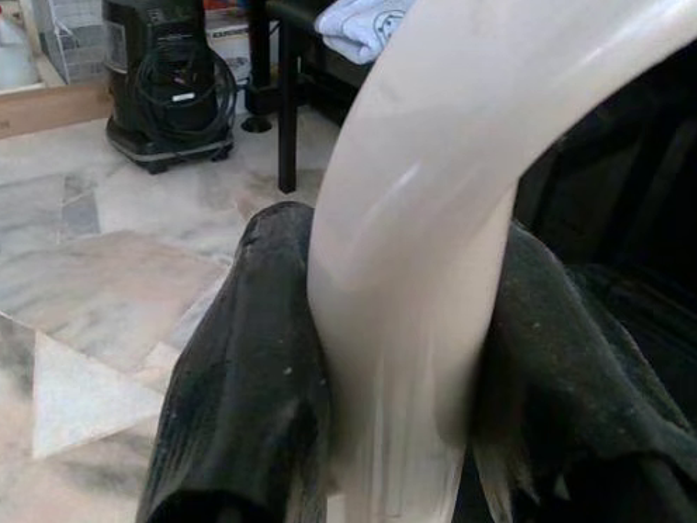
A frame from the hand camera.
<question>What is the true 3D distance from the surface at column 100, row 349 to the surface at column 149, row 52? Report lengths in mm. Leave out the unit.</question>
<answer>650</answer>
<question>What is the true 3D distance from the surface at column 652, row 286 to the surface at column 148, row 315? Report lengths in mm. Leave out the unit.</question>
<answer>820</answer>
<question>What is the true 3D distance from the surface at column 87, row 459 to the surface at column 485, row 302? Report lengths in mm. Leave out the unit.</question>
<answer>869</answer>
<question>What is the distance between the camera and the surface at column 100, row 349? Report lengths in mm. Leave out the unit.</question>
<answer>934</answer>
